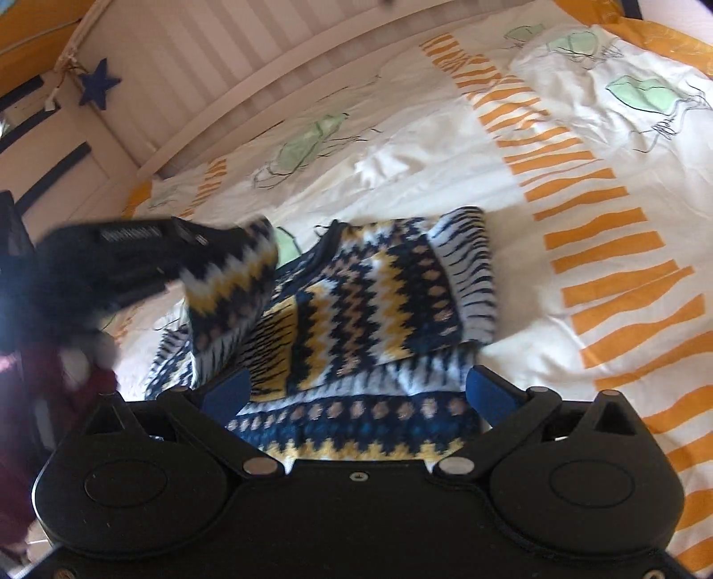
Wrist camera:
Q: Distance of the point at (422, 124) from camera < 200 mm? (yes/no)
A: no
Q: Say the depth of the point at (632, 208). Use a full sentence.
A: The point at (632, 208) lies at roughly 201 mm from the camera.
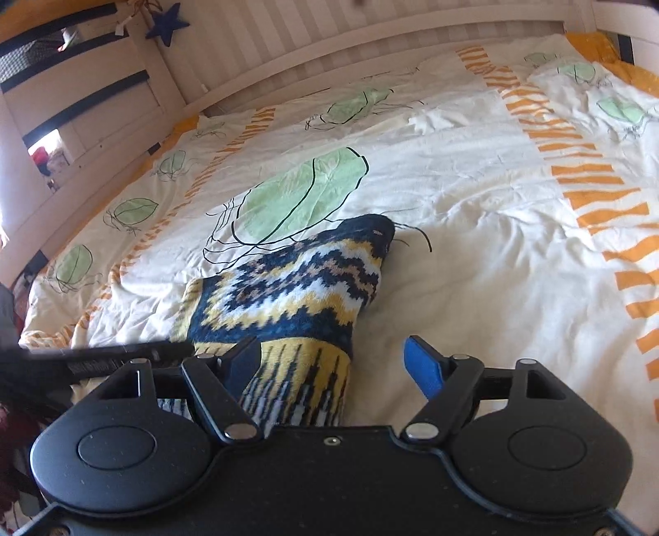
Q: Distance of the point at (354, 311) from camera < 110 mm? (yes/no)
A: no
Q: Say the depth of the point at (467, 88). Use a full sentence.
A: The point at (467, 88) lies at roughly 600 mm from the camera.
